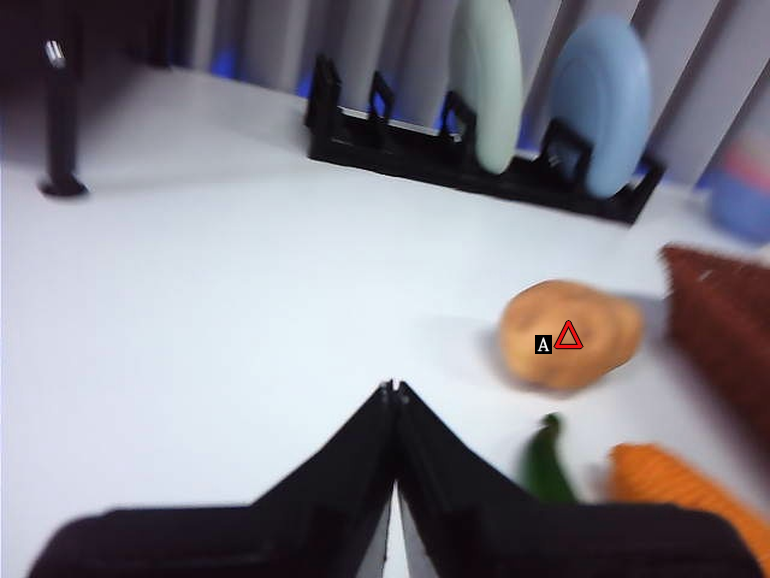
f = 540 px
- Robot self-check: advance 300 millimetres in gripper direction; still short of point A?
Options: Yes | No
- No
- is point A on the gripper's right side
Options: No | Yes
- Yes
